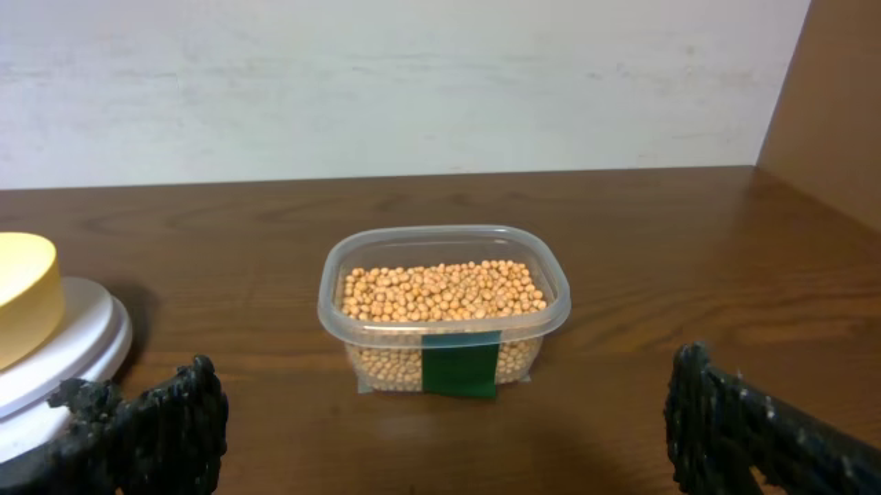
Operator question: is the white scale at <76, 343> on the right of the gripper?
no
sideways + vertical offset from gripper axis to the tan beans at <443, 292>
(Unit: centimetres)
right 0.4cm, then down 8.4cm
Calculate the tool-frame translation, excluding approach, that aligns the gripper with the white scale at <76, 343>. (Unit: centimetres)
left 23.6cm, then down 10.7cm
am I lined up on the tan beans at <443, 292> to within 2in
no
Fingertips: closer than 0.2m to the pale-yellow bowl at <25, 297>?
no
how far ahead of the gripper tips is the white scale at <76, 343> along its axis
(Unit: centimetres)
approximately 16.3cm
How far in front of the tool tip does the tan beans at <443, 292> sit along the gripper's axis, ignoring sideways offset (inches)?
approximately 7.5in
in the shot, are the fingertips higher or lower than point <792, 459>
higher
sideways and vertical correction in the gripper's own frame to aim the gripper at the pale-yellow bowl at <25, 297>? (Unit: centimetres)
left 24.3cm, then down 6.5cm
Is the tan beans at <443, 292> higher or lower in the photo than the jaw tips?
higher
